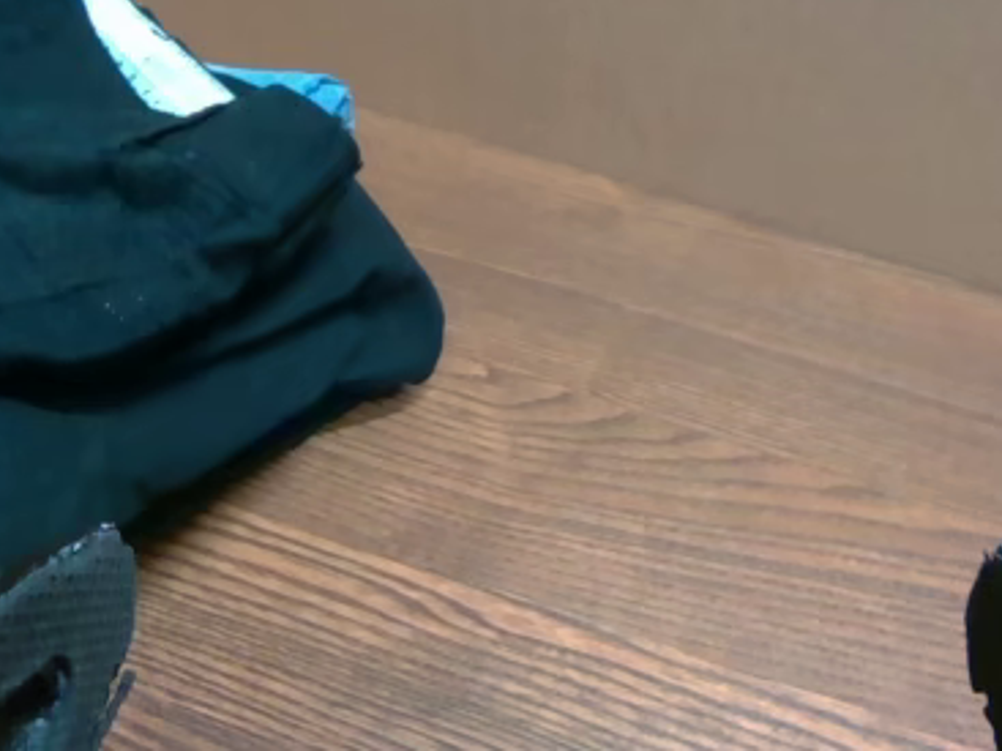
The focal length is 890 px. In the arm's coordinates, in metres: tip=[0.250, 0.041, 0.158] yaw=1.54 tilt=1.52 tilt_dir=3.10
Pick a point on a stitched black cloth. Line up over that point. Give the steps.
Stitched black cloth: at (50, 290)
Spot straight below the gripper: below the image
Offset right in the image: about -0.122 m
Offset up in the image: about 0.132 m
Image right, in the arm's axes = (cos(yaw), sin(yaw)) = (cos(1.54), sin(1.54)) = (0.031, 1.000)
Image up, in the arm's axes = (-sin(yaw), cos(yaw)) = (-1.000, 0.031)
Move = offset right * image right + offset up * image up = -0.122 * (0.031, 1.000) + 0.132 * (-1.000, 0.031) = (-0.136, -0.118) m
Target = tip + move = (0.250, 0.041) + (-0.136, -0.118) = (0.114, -0.077) m
Length of the move = sqrt((-0.136)^2 + (-0.118)^2) = 0.180 m
Lined up to begin with (within 0.02 m)? 0.180 >= 0.02, so no
